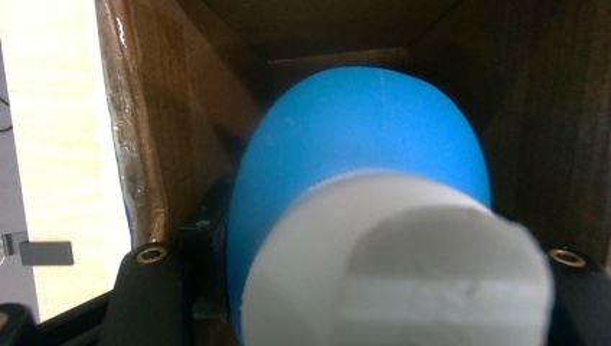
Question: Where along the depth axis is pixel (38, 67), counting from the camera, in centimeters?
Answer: 23.4 centimeters

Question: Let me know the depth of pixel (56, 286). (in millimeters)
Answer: 260 millimeters

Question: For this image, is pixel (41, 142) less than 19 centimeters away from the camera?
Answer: nope

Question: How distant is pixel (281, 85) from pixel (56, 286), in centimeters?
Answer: 25.1 centimeters

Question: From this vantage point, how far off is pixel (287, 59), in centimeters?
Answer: 22.1 centimeters

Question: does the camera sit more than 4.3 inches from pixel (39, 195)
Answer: yep

